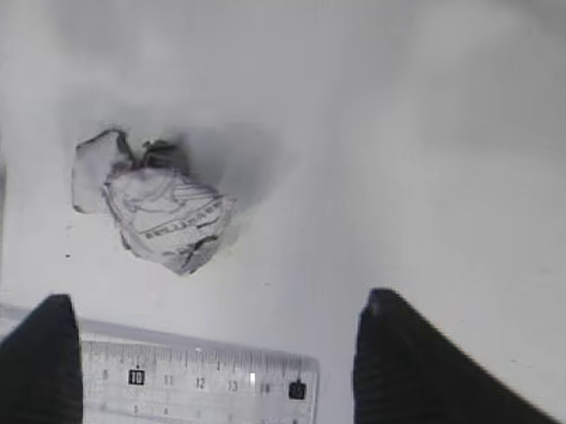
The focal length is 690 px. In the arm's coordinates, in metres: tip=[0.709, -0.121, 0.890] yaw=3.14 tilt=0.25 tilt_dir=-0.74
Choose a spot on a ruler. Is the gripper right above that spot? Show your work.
Ruler: at (135, 383)
Where the gripper would land: (263, 176)
Offset right in the image ≈ -0.039 m
Offset up in the image ≈ -0.068 m
Image right, in the arm's axes = (cos(yaw), sin(yaw)) = (cos(3.14), sin(3.14)) = (-1.000, 0.002)
Image up, in the arm's axes = (-sin(yaw), cos(yaw)) = (-0.002, -1.000)
Move = offset right × image right + offset up × image up = -0.039 × (-1.000, 0.002) + (-0.068) × (-0.002, -1.000) = (0.039, 0.068) m
Goal = tip + move = (0.709, -0.121) + (0.039, 0.068) = (0.748, -0.053) m
Length of the move = √(0.039² + 0.068²) = 0.078 m
Lined up (within 0.02 m)? 0.078 ≥ 0.02, so no
